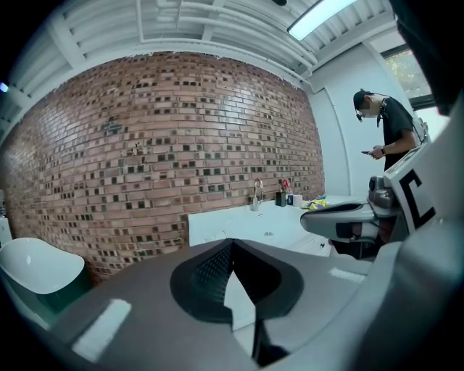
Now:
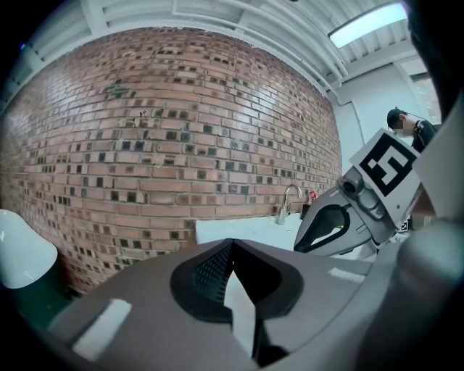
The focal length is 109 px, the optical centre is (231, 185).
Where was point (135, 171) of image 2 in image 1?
[141, 186]
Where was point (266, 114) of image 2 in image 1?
[232, 124]
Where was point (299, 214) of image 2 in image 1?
[274, 200]
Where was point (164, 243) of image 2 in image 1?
[168, 234]
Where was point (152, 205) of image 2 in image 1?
[156, 208]
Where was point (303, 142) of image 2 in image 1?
[271, 139]
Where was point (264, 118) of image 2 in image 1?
[231, 127]
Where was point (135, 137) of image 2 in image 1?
[136, 162]
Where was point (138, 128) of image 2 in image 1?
[136, 156]
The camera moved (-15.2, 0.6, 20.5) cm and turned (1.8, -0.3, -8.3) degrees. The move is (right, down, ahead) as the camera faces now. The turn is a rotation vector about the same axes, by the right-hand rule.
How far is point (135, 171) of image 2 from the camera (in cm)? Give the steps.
In image 1: (141, 186)
Lens distortion: too large to triangulate
Depth ≈ 41.0 cm
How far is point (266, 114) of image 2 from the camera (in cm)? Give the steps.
In image 1: (232, 124)
Lens distortion: too large to triangulate
Depth ≈ 65.8 cm
